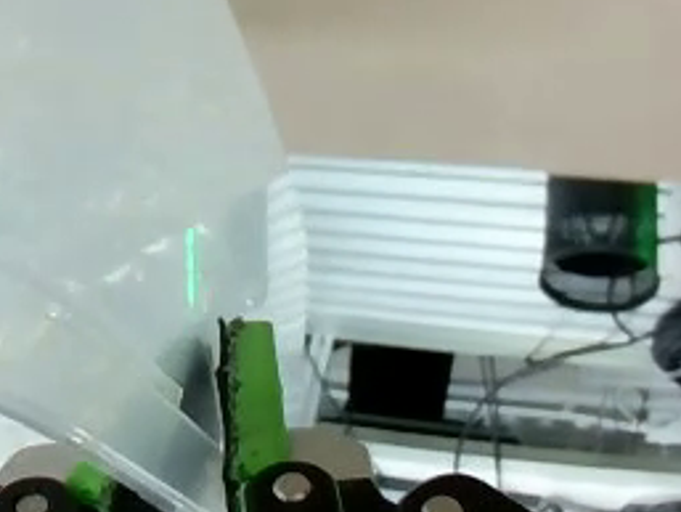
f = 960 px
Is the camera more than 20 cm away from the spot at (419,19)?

yes

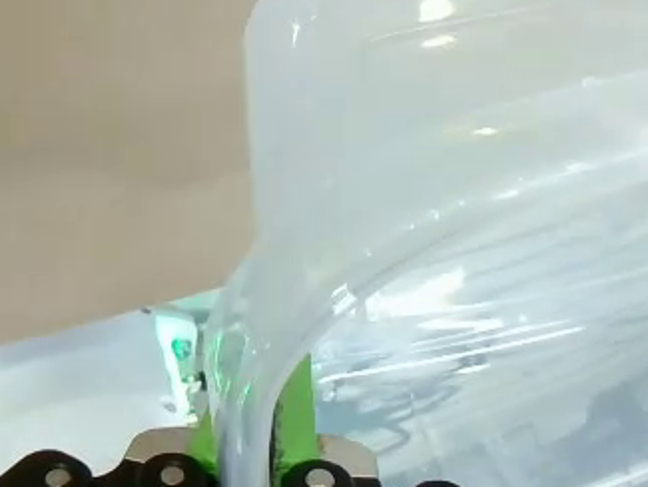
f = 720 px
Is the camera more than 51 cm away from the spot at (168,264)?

no

